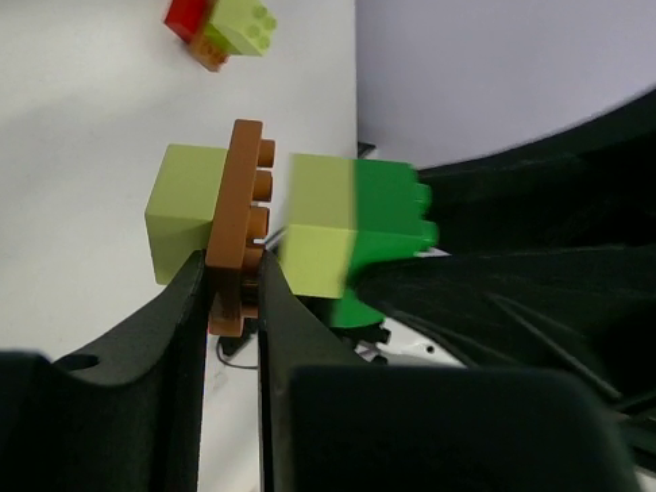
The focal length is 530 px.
If a spotlight crossed the photo starting at the left edge, would it light the yellow-green block seen at (180, 211) before or after lighting the centre?

before

Left or right: which direction should I push the yellow-green block seen at (180, 211) to widen its gap from the photo's centre line?

left

